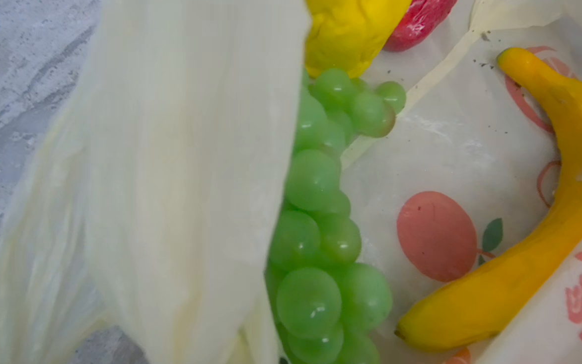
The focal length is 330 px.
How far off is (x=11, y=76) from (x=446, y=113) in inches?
9.51

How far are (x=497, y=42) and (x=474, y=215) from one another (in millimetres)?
123

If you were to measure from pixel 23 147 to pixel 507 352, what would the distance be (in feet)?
0.687

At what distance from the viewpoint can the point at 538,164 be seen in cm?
20.5

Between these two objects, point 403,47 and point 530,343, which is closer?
point 530,343

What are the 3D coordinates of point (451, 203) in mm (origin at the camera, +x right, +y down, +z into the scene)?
(86, 11, 186)

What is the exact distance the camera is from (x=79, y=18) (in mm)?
185

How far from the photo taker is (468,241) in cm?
18.0

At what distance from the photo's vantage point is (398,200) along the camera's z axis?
7.09 inches

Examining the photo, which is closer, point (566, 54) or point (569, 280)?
point (569, 280)

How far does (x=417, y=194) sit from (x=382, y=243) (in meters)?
0.034

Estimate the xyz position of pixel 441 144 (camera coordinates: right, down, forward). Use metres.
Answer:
(0.086, -0.020, 0.197)

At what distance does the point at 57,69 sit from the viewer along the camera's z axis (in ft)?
0.564

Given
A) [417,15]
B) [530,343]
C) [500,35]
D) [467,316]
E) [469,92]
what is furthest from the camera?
[500,35]

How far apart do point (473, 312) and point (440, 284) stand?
3.3 cm

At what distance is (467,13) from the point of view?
0.237 metres

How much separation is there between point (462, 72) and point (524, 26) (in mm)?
64

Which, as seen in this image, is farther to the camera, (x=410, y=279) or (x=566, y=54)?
(x=566, y=54)

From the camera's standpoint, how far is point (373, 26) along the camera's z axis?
0.516ft

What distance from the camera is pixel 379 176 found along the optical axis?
18.3 centimetres

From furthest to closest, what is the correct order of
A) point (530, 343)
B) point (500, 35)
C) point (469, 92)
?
point (500, 35), point (469, 92), point (530, 343)

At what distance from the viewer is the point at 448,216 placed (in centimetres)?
18.3

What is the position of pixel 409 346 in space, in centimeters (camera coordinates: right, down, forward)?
(5.2, 6.9, 15.2)
